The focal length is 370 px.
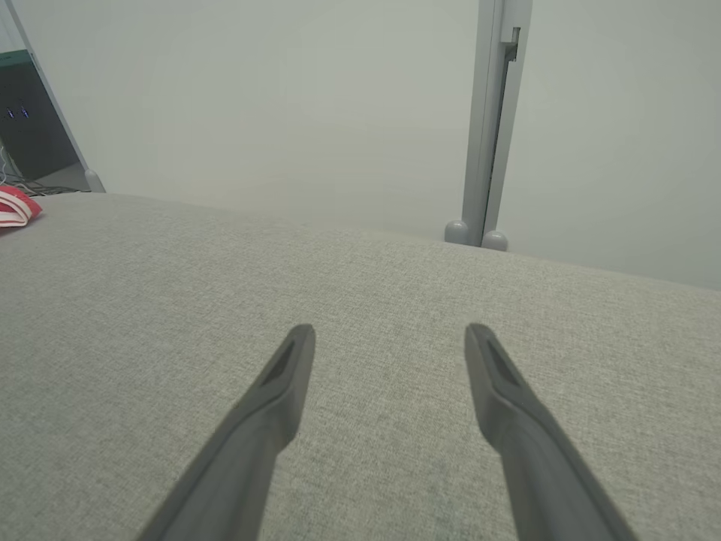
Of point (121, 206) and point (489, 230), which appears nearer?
point (121, 206)

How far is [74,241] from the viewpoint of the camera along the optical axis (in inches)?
13.89

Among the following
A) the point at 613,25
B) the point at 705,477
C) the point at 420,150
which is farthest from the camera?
the point at 420,150

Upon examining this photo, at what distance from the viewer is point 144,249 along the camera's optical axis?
0.324 metres

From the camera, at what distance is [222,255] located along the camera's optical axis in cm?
30.7

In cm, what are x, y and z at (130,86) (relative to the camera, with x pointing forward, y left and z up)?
(80.3, 47.0, 37.5)

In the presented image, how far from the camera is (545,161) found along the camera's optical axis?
0.499 m

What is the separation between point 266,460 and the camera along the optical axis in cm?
7.0

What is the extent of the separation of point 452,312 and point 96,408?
19.3 cm

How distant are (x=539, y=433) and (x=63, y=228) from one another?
1.523 ft

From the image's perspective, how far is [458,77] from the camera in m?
0.514

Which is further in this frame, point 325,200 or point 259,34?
point 325,200

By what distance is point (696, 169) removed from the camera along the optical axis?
1.370 ft

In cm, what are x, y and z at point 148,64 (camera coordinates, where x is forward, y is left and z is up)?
(74.9, 40.4, 39.1)

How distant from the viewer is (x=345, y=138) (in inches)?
25.22

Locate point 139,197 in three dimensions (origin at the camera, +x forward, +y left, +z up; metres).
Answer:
(0.482, 0.275, 0.089)

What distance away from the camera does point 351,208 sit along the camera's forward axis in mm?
709

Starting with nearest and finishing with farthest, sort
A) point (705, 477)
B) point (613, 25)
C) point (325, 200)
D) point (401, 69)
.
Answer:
point (705, 477)
point (613, 25)
point (401, 69)
point (325, 200)

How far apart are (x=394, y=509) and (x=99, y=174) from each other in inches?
46.46

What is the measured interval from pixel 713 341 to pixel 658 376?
0.190 feet

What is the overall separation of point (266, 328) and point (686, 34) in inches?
19.92

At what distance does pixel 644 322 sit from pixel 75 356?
33.1 centimetres

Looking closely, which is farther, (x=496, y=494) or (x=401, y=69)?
(x=401, y=69)
